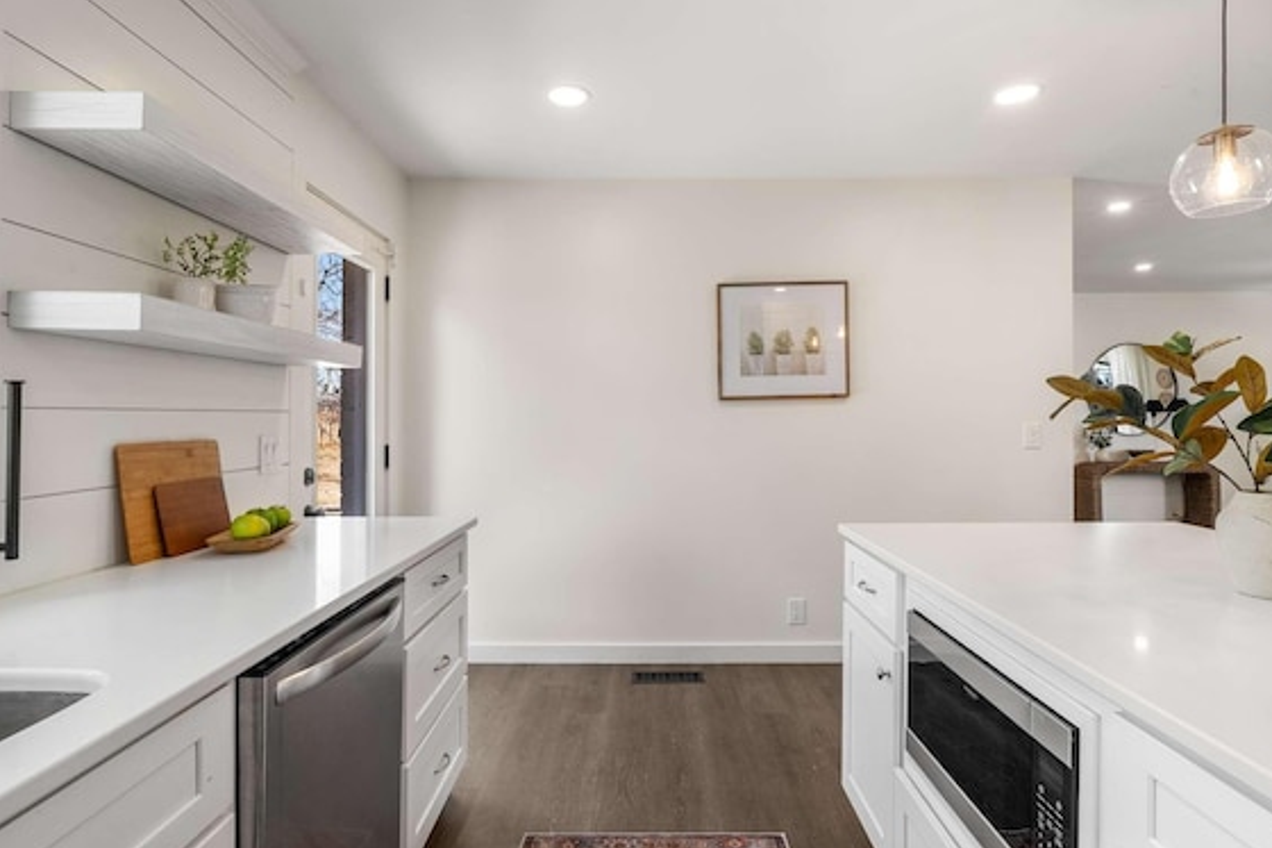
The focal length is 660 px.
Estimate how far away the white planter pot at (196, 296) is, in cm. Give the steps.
Opposite edges: (171, 289), (216, 296)
Actual size ≈ 10.9 cm
Size in pixels = sqrt((216 - 171)^2 + (296 - 289)^2) = 46 px
Depth = focal length * actual size / size in pixels = 660 * 10.9 / 46 = 156.4 cm
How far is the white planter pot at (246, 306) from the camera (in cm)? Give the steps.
Opposite edges: (216, 298), (277, 304)
Actual size ≈ 16.1 cm
Size in pixels = sqrt((277 - 216)^2 + (304 - 298)^2) = 61 px
Depth = focal length * actual size / size in pixels = 660 * 16.1 / 61 = 174.2 cm
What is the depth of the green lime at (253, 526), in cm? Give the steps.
Opposite edges: (228, 530), (271, 522)
Actual size ≈ 11.3 cm
Size in pixels = sqrt((271 - 228)^2 + (530 - 522)^2) = 44 px
Depth = focal length * actual size / size in pixels = 660 * 11.3 / 44 = 169.5 cm
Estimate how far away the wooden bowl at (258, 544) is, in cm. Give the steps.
Opposite edges: (206, 542), (292, 535)
Actual size ≈ 21.7 cm
Size in pixels = sqrt((292 - 206)^2 + (542 - 535)^2) = 86 px
Depth = focal length * actual size / size in pixels = 660 * 21.7 / 86 = 166.5 cm
